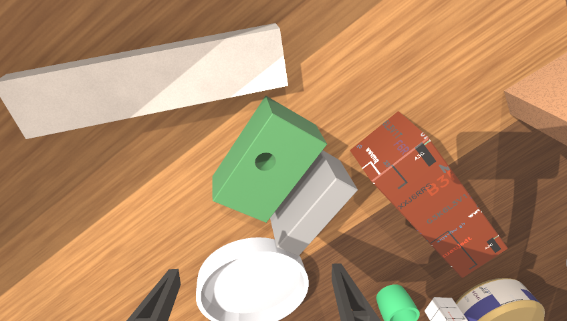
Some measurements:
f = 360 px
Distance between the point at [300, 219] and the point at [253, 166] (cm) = 4.7 cm
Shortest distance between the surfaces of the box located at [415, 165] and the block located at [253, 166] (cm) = 3.3 cm
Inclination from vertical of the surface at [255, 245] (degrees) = 3°
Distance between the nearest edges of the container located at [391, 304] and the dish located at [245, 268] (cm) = 8.1 cm
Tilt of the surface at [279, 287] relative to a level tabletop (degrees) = 0°
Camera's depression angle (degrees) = 57°
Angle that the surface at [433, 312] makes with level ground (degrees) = 90°
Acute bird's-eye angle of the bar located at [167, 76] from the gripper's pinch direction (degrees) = 8°
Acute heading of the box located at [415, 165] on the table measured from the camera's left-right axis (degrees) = 49°
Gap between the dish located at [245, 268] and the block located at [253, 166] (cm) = 3.7 cm
